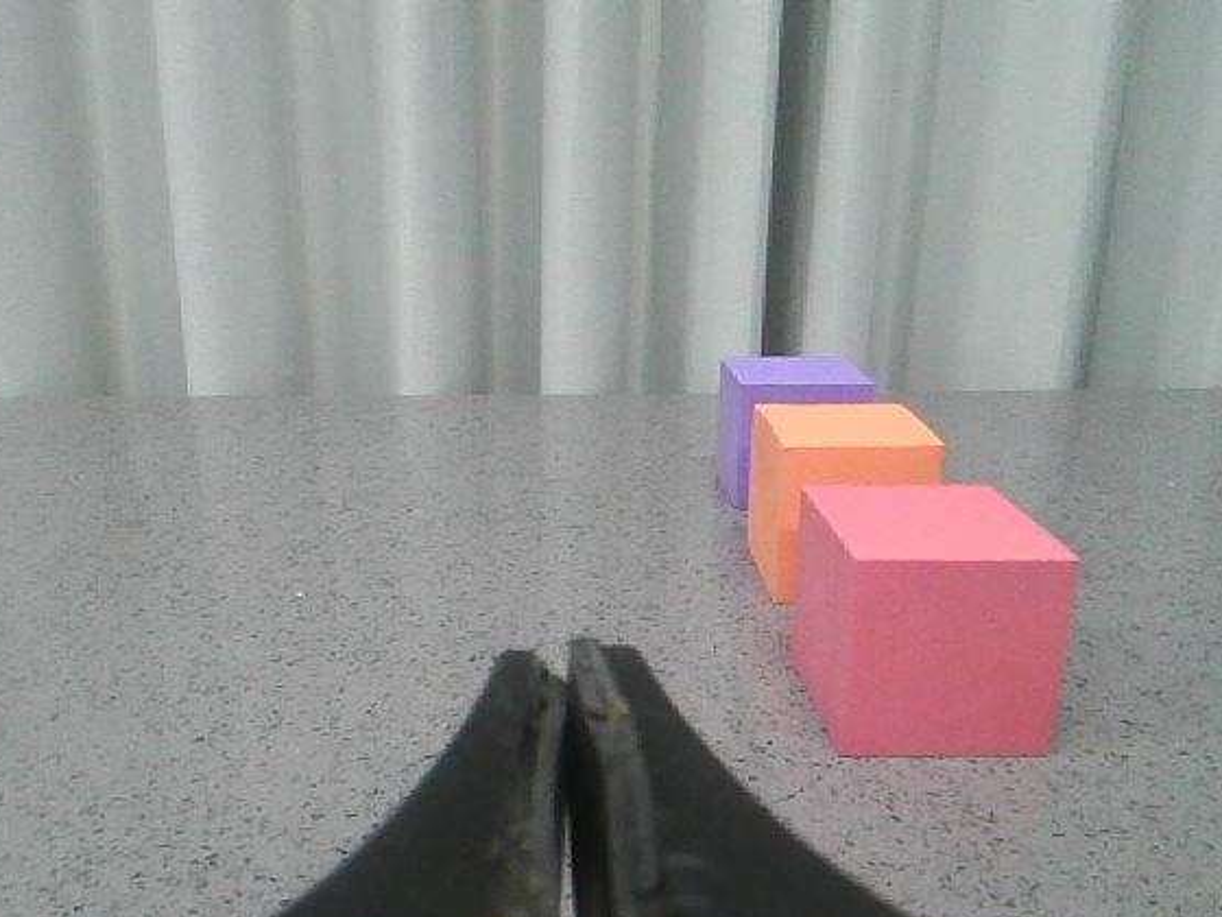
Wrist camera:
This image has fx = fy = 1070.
Question: Can I get the width of the pinkish-red block located at (937,594)? Tell me briefly.
Answer: Around 3.2 inches, I'd say.

Question: Which sits in front relative to the camera, the purple block located at (751,380) or the pinkish-red block located at (937,594)? Tell me briefly.
Answer: The pinkish-red block, I think.

Question: Give an estimate of the distance between the purple block located at (751,380) and the orange block located at (801,442). Tell me briefly.
Answer: It's about 4.2 inches.

